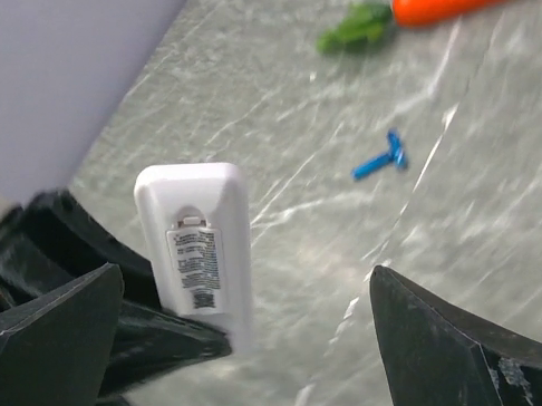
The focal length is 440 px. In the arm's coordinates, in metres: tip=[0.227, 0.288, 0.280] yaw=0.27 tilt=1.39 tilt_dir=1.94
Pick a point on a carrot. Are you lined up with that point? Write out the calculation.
Carrot: pixel (428, 0)
Where the gripper would land, going straight down: (405, 380)
Offset right in the picture ≈ 0.088 m
Offset up in the picture ≈ 0.369 m
Picture right, in the arm's axes = (cos(yaw), sin(yaw)) = (cos(0.27), sin(0.27)) = (0.964, 0.267)
Picture up, in the arm's axes = (-sin(yaw), cos(yaw)) = (-0.267, 0.964)
Move = offset right × picture right + offset up × picture up = 0.088 × (0.964, 0.267) + 0.369 × (-0.267, 0.964) = (-0.014, 0.379) m
Goal = tip + move = (0.227, 0.288) + (-0.014, 0.379) = (0.213, 0.667) m
Distance to move = √((-0.014)² + 0.379²) = 0.379 m
Lined up (within 0.02 m)? 0.379 ≥ 0.02, so no
